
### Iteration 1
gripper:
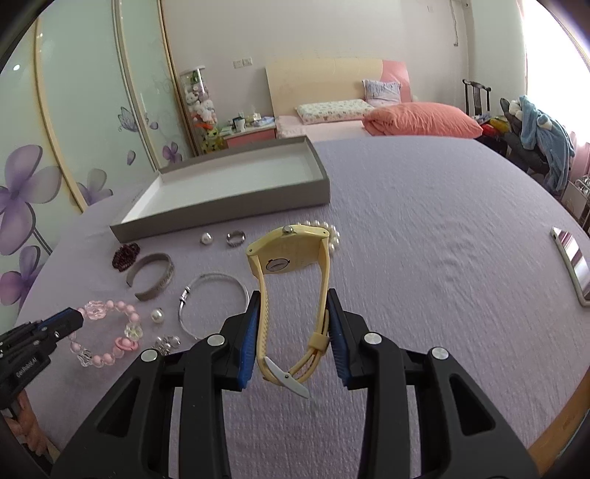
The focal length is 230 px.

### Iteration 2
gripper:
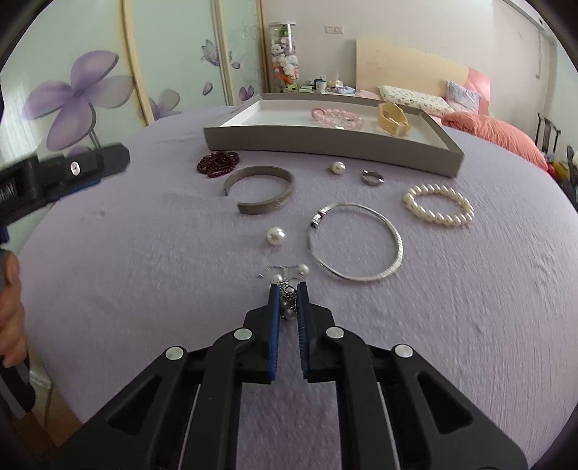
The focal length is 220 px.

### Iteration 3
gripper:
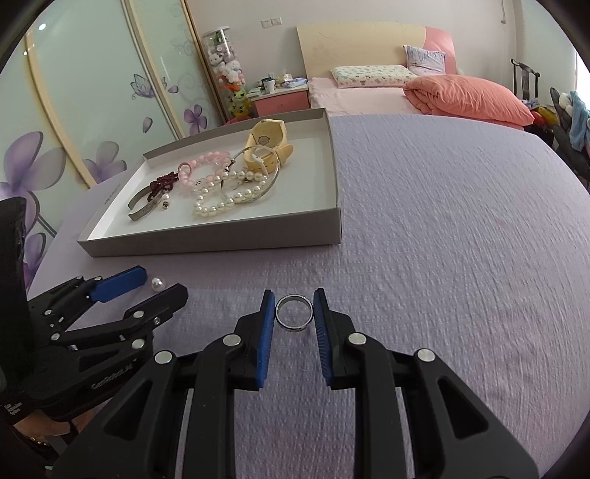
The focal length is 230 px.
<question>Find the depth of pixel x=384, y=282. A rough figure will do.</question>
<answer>14 cm</answer>
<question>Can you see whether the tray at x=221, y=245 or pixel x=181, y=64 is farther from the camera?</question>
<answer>pixel x=181, y=64</answer>
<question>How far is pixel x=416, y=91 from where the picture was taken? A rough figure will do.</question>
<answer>101 cm</answer>
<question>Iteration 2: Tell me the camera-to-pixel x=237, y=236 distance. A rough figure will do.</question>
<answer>16 cm</answer>
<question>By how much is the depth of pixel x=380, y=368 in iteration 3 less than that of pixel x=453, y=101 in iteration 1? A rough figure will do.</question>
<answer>190 cm</answer>
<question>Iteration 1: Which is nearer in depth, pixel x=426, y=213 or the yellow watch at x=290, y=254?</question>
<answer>the yellow watch at x=290, y=254</answer>
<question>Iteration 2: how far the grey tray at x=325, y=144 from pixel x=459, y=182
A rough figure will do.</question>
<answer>17 cm</answer>
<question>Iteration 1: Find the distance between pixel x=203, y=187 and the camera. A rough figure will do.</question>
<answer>37 cm</answer>
